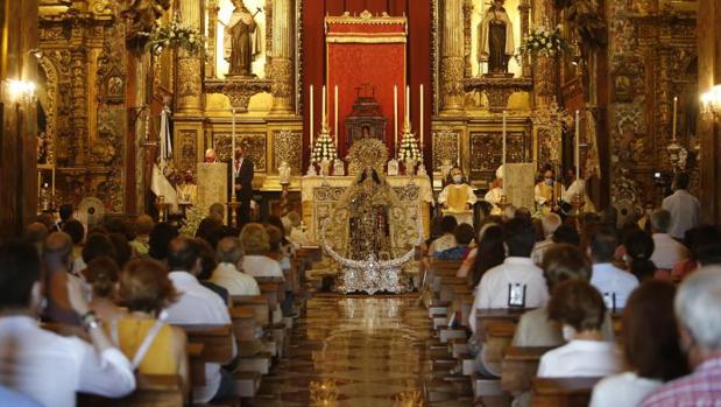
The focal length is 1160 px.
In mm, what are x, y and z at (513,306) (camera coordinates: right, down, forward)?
(1038, 697, 7879)

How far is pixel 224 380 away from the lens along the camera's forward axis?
23.6ft

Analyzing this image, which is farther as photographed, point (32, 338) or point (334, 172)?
point (334, 172)

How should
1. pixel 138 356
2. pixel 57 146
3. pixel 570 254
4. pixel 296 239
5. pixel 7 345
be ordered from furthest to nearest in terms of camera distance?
pixel 57 146, pixel 296 239, pixel 570 254, pixel 138 356, pixel 7 345

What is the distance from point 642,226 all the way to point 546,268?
9.63 metres

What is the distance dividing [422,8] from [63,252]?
17.4m

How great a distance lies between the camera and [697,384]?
3.50 metres

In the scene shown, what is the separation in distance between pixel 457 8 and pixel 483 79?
5.13 ft

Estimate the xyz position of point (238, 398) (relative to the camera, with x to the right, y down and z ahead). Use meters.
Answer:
(-0.82, 1.30, 7.75)

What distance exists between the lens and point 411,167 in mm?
21188

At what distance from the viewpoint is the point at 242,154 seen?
2333 cm

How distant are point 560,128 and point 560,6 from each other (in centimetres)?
232

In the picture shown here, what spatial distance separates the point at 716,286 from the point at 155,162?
16999mm

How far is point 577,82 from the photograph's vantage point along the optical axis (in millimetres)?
21266

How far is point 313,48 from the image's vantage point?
23.9 metres

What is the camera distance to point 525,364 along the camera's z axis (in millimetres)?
6020

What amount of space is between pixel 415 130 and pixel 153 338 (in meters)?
18.6

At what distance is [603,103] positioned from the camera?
1798 cm

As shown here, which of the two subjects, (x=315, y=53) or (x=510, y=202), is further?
(x=315, y=53)

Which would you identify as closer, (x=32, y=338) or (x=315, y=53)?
(x=32, y=338)

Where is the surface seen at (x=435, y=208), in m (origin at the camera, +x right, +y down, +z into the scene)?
(1.40, 0.09, 21.67)

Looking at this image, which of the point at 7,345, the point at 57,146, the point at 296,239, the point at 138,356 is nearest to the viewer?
the point at 7,345

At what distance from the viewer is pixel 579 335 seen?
5.26 metres
